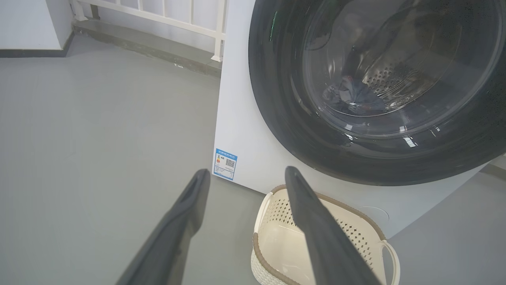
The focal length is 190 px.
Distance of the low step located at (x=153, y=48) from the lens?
121.1 centimeters

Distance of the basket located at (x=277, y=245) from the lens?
52.5 centimeters

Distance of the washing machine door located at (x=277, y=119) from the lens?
41.1 centimeters

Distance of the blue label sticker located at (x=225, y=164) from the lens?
57.9 centimeters

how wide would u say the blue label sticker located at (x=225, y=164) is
6.6 centimeters

